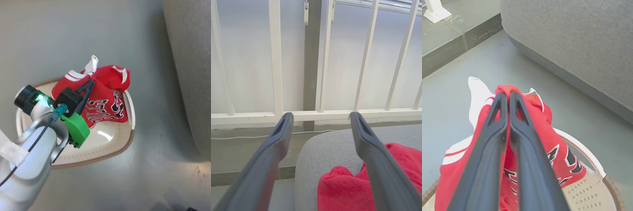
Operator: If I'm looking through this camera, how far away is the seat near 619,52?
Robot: 33.0 cm
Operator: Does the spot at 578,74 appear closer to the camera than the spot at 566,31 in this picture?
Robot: no
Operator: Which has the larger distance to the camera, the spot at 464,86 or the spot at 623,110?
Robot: the spot at 464,86
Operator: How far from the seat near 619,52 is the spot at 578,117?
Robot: 21.1 cm
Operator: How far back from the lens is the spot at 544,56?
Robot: 46.0 cm
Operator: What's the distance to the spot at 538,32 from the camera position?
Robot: 41.4 cm
